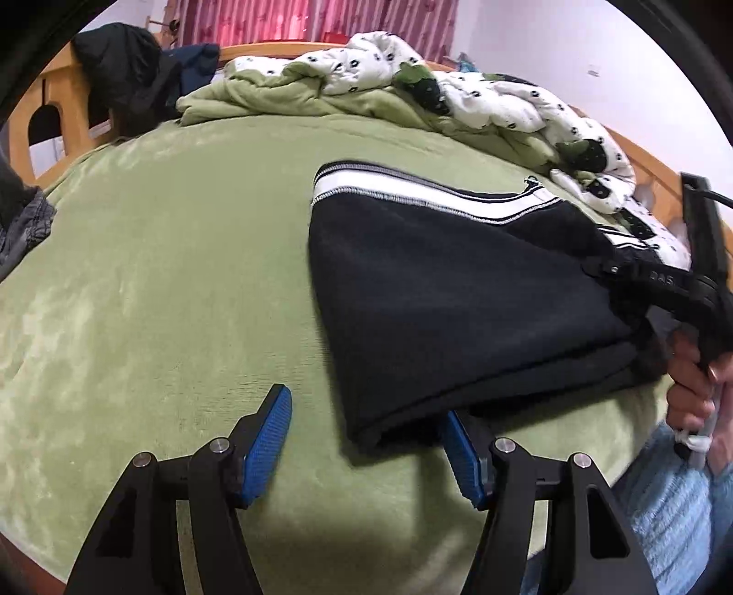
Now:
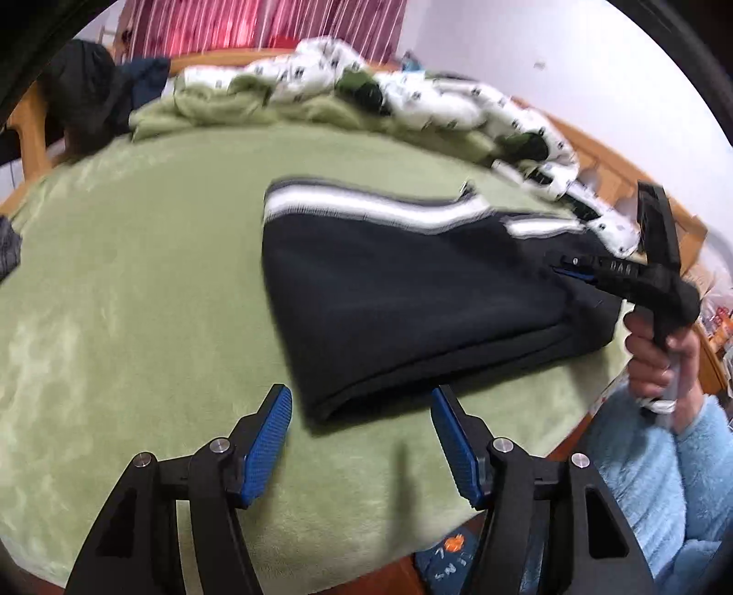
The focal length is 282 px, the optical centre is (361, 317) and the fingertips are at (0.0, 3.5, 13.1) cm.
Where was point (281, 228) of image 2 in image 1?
[332, 209]
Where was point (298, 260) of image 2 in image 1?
[348, 247]
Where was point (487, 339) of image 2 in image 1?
[556, 353]
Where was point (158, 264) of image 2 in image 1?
[191, 246]
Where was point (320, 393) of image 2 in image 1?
[370, 410]
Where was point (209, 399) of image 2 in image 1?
[229, 393]
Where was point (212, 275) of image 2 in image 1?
[250, 258]
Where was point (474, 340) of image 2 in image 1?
[541, 354]
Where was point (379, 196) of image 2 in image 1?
[439, 185]
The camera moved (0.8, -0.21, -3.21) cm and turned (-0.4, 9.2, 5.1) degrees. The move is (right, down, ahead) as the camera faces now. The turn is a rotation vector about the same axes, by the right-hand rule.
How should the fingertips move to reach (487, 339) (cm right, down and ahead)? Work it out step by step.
In image 1: (556, 353)
Lens distortion: too large to triangulate
Estimated depth ≈ 18.4 cm
Right of the camera ≈ 8.8 cm
Down from the camera ≈ 1.5 cm
From the fingertips = (right, down, depth) - fingertips = (8.8, 1.5, 18.4) - (0.0, 3.5, 13.1) = (8.8, -2.0, 5.3) cm
Would the fingertips close on that exact spot? no
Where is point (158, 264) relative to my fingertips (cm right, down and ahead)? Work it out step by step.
In image 1: (191, 246)
Lens distortion: too large to triangulate
Estimated depth ≈ 20.6 cm
Right of the camera ≈ -18.6 cm
Down from the camera ≈ -4.8 cm
From the fingertips = (right, down, depth) - fingertips = (-18.6, -4.8, 20.6) - (0.0, 3.5, 13.1) = (-18.6, -8.3, 7.5) cm
Would the fingertips close on that exact spot? no
